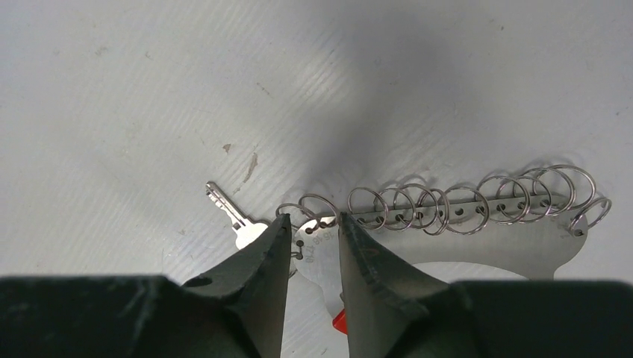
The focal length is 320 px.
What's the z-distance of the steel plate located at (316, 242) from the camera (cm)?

18.3

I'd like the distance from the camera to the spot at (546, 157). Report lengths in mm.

154

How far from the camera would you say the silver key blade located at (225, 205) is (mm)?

182

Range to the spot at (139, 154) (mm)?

179

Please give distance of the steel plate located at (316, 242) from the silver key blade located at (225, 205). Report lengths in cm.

5.6

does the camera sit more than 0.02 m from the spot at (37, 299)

Yes

